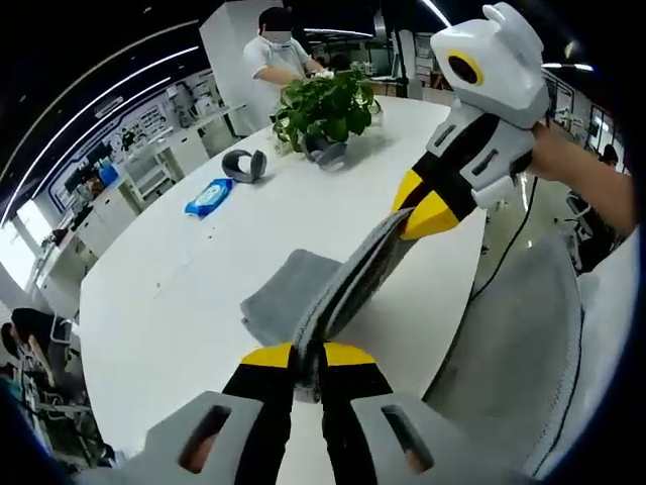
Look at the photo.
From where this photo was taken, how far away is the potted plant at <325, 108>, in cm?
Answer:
Around 56.5 cm
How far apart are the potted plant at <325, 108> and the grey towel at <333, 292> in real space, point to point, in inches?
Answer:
Around 24.9 in
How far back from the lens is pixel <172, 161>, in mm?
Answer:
Around 2057 mm
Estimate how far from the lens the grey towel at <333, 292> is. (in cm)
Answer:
Around 12.4 cm
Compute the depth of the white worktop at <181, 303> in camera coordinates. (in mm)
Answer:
Around 404 mm
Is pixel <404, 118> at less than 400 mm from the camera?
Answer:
No
